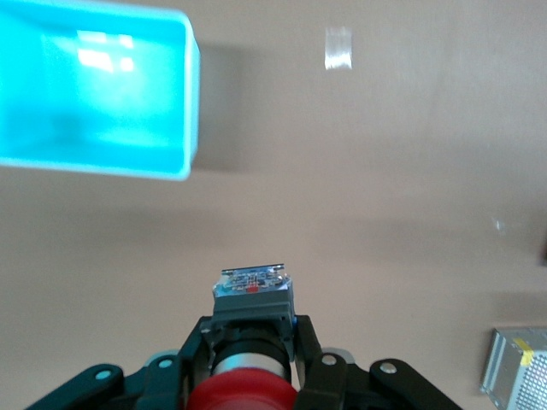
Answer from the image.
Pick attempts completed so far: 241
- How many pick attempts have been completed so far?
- 241 pick attempts
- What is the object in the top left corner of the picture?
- A bright blue plastic bin
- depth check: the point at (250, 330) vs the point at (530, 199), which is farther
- Looks like the point at (530, 199).
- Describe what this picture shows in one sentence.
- A black gripper with a red rounded part reaches over a plain beige-grey surface, with a bright blue container at the upper left and a silvery mesh-sided object at the lower right.
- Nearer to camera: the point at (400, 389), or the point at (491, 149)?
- I'd say the point at (400, 389).
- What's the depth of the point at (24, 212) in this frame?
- I'd say 32.0 cm.
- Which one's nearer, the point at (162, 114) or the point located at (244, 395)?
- The point located at (244, 395), it seems.
